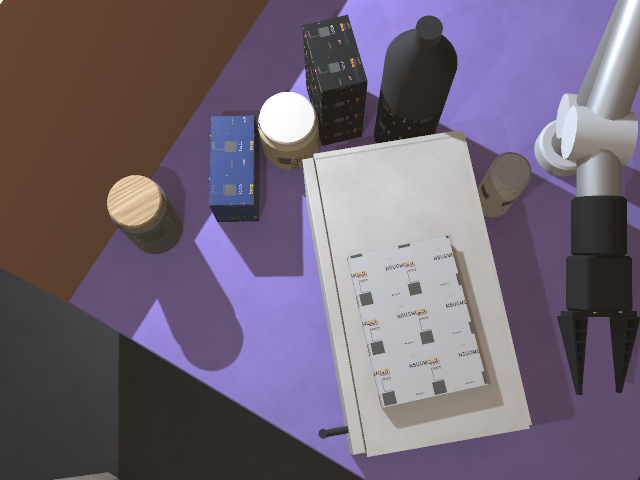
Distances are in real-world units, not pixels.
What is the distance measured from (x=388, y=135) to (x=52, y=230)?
2.015 ft

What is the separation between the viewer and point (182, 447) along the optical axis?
75.04 inches

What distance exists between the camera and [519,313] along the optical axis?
1096 mm

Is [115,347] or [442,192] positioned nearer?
[442,192]

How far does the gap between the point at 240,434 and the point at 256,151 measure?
3.316 feet

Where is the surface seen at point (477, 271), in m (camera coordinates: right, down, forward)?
(0.185, 0.037, 0.914)

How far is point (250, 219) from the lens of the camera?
1123mm

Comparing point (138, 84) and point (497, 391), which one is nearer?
point (497, 391)

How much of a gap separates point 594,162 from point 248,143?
1.513 feet

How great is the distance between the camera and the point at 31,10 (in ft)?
3.177

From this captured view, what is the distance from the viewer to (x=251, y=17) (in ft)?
5.442

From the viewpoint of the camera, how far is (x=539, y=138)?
1.129 metres

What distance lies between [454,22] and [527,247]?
37.2cm

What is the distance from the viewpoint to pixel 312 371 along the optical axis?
1.079 metres

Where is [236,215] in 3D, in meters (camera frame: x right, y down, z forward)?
(-0.118, -0.035, 1.102)

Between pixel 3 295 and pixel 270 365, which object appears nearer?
pixel 270 365

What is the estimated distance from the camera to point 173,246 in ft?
3.664

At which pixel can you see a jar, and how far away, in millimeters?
(144, 214), 991 millimeters

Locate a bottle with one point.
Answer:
(415,82)
